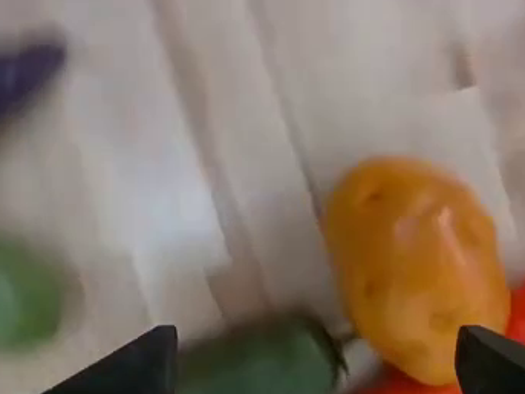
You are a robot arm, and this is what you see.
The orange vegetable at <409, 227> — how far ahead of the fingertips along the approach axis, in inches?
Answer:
About 3.1 inches.
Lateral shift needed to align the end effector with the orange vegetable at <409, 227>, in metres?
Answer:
Right: 0.035 metres.
